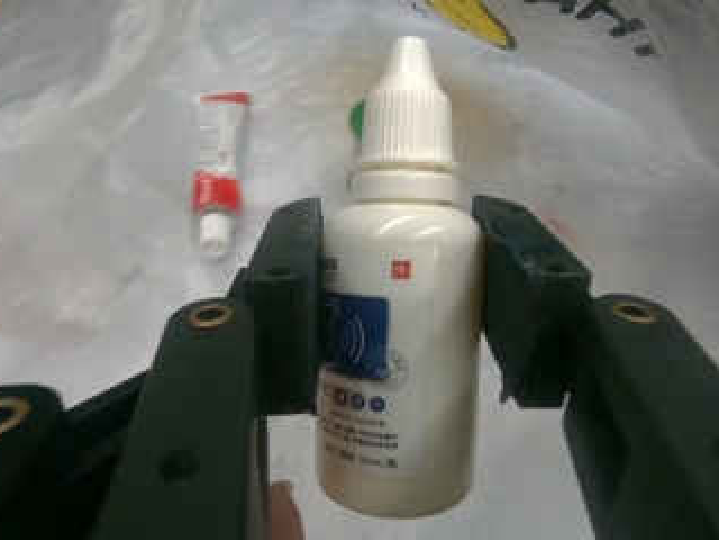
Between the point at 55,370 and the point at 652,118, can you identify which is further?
the point at 652,118

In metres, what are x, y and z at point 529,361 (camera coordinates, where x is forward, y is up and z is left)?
(0.070, -0.013, -0.025)

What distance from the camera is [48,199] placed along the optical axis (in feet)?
0.823

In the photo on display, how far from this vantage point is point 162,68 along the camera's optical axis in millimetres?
310

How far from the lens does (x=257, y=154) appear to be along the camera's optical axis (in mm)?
280

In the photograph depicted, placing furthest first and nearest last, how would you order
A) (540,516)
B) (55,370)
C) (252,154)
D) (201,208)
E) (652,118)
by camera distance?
(652,118)
(252,154)
(201,208)
(55,370)
(540,516)

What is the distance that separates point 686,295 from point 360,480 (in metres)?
0.227

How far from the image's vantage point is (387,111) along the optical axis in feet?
0.272

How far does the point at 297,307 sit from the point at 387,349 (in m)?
0.018

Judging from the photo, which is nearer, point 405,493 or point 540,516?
point 405,493

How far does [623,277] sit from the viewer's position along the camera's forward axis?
0.246 meters

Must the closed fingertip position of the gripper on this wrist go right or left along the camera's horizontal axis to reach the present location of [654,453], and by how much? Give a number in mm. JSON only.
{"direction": "right", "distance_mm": 22}

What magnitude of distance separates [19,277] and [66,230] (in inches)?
1.19

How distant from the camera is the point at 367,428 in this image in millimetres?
85

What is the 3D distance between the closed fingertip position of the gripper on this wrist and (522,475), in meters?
0.128

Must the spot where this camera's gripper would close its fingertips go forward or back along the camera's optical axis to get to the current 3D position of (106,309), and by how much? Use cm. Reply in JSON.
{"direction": "forward", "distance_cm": 11.1}

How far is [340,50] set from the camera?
347 millimetres

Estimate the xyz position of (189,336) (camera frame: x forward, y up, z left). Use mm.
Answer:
(68, -9, 23)

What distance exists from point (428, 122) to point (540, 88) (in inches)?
11.95

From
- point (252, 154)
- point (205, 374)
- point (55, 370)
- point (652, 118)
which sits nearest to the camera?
point (205, 374)

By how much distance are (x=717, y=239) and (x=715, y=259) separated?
1.7 cm

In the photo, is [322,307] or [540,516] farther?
[540,516]

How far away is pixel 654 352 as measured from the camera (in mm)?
58

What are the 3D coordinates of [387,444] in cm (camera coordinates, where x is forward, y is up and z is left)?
(8.5, -3.1, -0.5)

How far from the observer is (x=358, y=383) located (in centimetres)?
8.3

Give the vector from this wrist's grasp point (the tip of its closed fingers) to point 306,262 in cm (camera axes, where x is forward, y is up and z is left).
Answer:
(-3.2, -0.3, 1.5)

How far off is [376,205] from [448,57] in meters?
0.319
